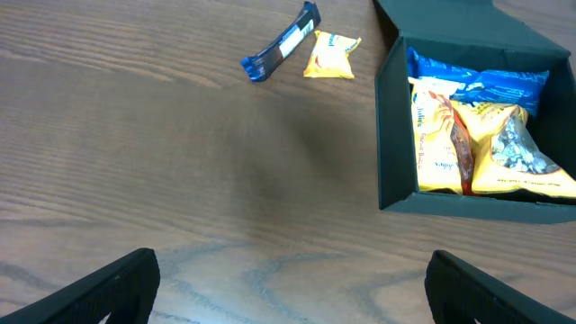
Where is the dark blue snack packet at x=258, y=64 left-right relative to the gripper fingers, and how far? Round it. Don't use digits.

left four centimetres

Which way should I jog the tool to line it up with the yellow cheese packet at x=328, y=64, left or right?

right

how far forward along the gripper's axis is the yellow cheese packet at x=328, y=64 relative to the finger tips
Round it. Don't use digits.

thirty-one centimetres

